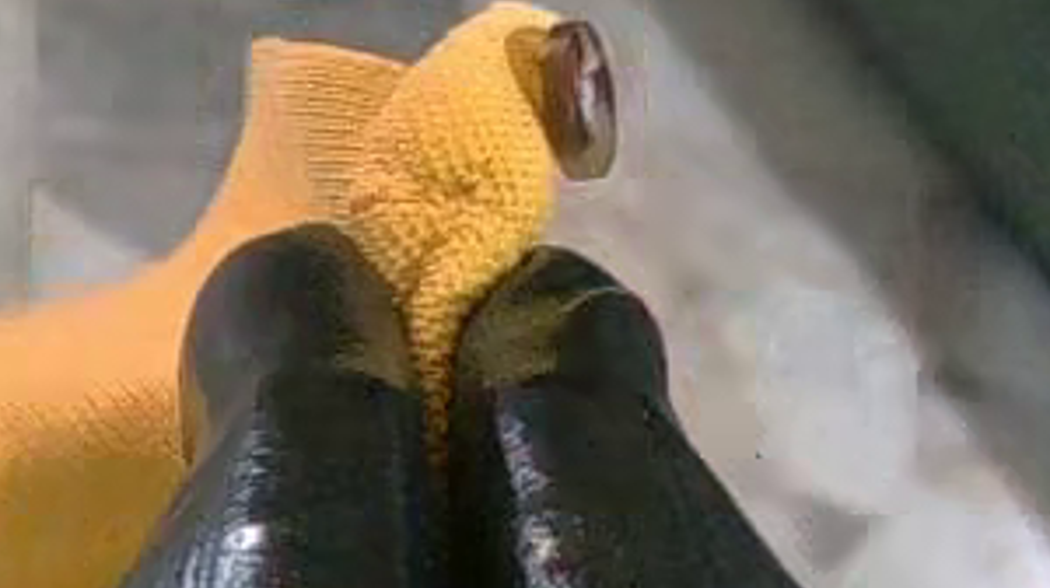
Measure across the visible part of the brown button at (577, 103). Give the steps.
Actual size ≈ 1.0 cm
Edge pixels: (573, 22), (582, 179)
Size in pixels = sqrt((582 - 573)^2 + (179 - 22)^2) = 157 px
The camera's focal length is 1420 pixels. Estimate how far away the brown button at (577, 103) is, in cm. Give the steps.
Distance from the camera = focal length * actual size / size in pixels = 1420 * 1.0 / 157 = 9.0 cm
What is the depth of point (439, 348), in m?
0.09
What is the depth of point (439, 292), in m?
0.09
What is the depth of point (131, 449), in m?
0.12
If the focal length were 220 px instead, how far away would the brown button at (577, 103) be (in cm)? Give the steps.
Distance from the camera = focal length * actual size / size in pixels = 220 * 1.0 / 157 = 1.4 cm
